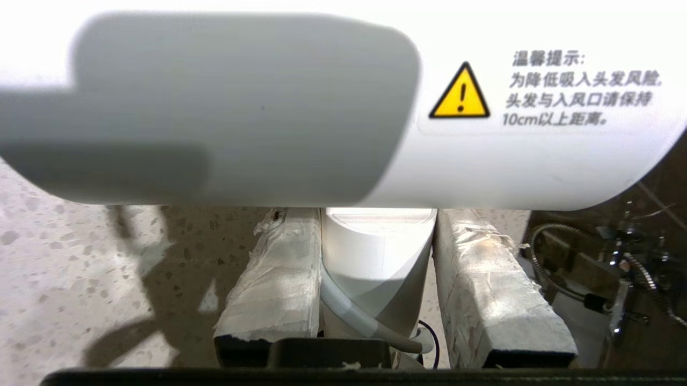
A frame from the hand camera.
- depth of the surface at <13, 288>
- 5.5 in
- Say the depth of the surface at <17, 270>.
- 5.5 in
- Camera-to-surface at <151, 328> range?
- 6.7 in
